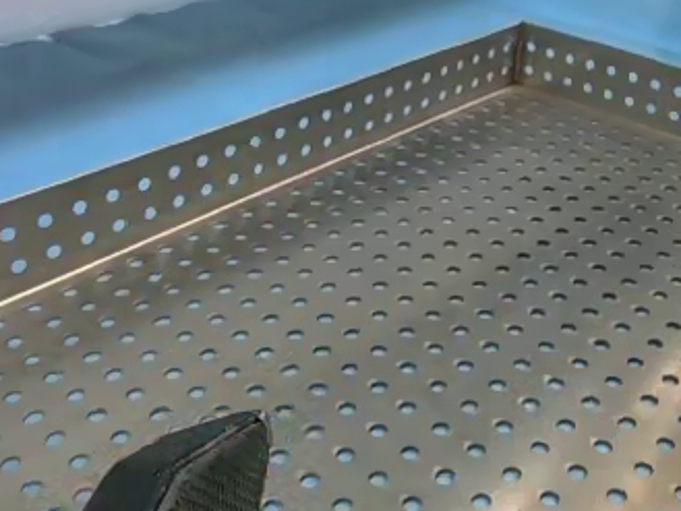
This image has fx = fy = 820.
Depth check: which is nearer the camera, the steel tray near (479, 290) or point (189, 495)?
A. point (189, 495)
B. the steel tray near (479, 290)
A.
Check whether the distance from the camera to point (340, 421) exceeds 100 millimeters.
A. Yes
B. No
A.
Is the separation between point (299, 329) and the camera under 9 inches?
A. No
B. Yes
A.
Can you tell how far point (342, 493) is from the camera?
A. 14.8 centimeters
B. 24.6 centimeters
B.
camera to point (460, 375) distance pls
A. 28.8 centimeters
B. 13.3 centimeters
A.
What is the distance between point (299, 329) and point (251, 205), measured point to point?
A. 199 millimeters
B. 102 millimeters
B.
